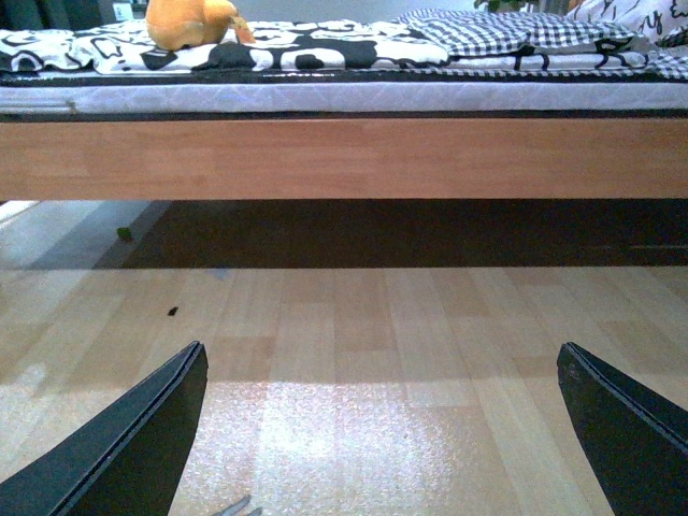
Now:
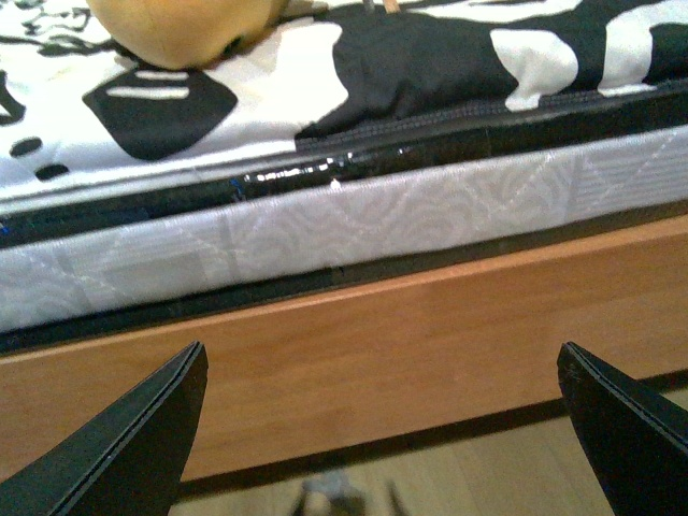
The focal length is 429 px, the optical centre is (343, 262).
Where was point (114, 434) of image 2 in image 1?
on the gripper
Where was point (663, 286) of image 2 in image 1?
out of view
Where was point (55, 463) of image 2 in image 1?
on the gripper
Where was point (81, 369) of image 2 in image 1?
hidden
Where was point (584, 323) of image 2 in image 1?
hidden
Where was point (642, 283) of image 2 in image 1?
out of view
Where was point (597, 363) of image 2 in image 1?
on the gripper
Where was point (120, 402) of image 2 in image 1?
on the gripper
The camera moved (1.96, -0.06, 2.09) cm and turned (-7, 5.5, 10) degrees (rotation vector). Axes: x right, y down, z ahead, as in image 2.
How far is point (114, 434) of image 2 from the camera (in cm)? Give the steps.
In image 1: it moves with the camera, so can't triangulate
Depth ≈ 6.9 cm
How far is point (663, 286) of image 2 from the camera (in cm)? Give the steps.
In image 1: out of view, so can't triangulate
Depth ≈ 30.8 cm
